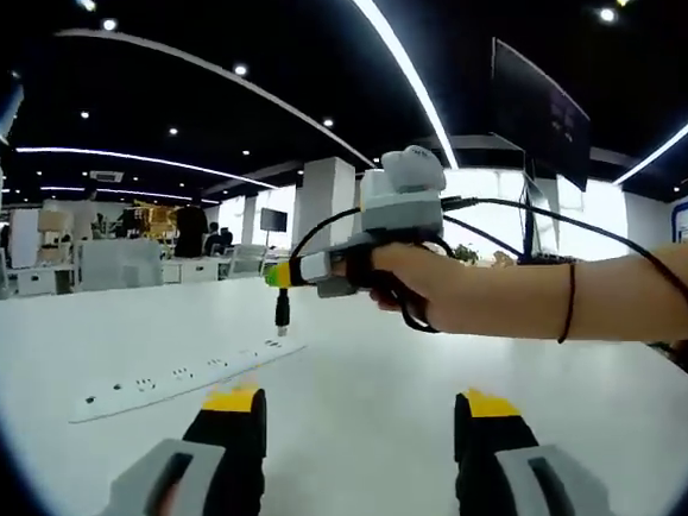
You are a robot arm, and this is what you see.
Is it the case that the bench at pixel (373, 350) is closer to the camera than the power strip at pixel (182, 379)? Nope
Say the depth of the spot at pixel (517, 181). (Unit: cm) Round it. That's 349 cm.
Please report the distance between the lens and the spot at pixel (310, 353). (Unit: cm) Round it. It's about 28 cm away.
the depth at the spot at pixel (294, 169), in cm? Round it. Approximately 511 cm.
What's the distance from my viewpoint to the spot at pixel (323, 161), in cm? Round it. Estimated at 425 cm.
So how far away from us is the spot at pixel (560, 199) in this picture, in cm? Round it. About 320 cm from the camera.
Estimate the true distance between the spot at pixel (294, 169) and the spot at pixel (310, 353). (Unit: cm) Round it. 534 cm or so.
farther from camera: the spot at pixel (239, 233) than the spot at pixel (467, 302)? Yep
